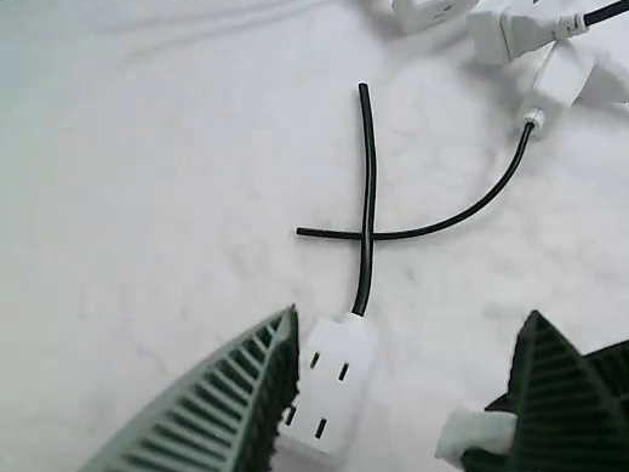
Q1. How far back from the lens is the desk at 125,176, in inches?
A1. Depth: 11.4 in.

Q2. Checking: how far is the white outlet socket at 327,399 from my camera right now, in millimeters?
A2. The camera is 213 mm from the white outlet socket at 327,399.

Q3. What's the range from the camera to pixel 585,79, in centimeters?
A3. It's 25.2 cm away.

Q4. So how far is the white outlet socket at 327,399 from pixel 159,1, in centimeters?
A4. I get 27.9 cm.

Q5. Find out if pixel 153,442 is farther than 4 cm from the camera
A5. yes

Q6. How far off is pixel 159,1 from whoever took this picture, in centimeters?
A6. The camera is 35.6 cm from pixel 159,1.

